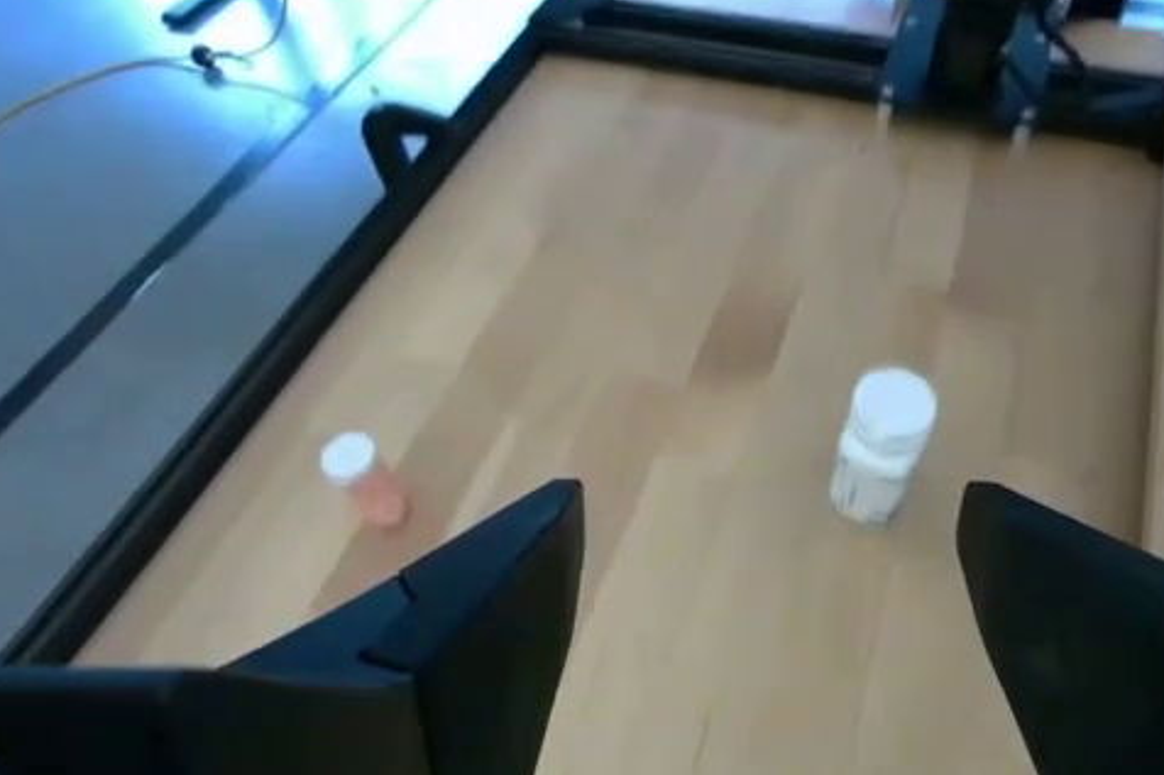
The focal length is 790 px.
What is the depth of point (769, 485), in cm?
44.4
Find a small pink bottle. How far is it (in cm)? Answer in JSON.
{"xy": [358, 470], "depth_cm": 38.7}
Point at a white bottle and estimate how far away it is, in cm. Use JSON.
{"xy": [891, 421], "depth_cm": 36.5}
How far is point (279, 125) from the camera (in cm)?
215.8
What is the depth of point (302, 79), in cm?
228.7
